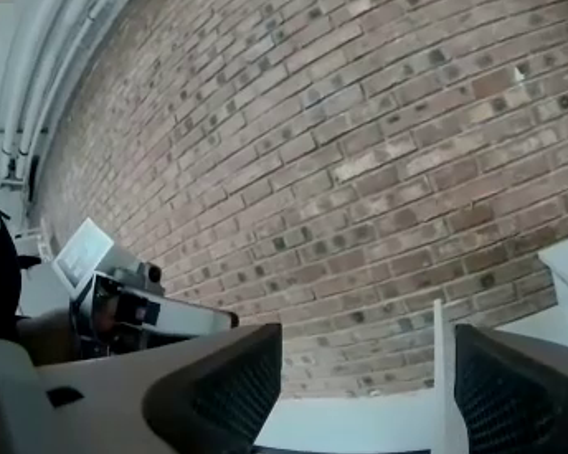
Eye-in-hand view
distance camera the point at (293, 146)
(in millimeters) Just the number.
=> 708
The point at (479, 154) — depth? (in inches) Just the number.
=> 17.9
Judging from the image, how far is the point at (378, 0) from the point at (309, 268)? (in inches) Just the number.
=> 31.6
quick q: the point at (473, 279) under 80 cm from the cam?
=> yep
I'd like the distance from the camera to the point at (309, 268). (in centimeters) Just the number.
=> 76.4
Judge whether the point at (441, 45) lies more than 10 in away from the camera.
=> yep
